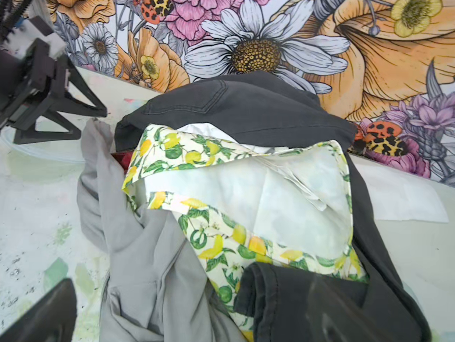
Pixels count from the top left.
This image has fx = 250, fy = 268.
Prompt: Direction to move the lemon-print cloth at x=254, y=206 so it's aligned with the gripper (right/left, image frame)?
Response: left

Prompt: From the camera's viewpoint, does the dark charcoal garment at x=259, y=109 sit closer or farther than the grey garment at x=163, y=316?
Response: farther

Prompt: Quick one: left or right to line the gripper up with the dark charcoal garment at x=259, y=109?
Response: right

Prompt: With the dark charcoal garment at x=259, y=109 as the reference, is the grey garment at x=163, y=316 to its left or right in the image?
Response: left

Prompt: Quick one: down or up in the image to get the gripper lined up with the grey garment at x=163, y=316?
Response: down

